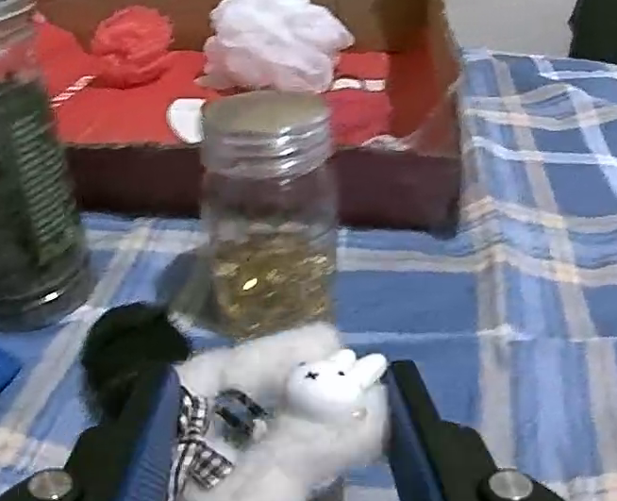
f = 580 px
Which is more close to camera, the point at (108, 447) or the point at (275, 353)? The point at (108, 447)
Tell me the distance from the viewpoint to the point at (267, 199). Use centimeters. 16.6 centimetres
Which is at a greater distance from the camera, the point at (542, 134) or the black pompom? The point at (542, 134)
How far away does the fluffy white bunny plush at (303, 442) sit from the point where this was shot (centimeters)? 10.3 centimetres
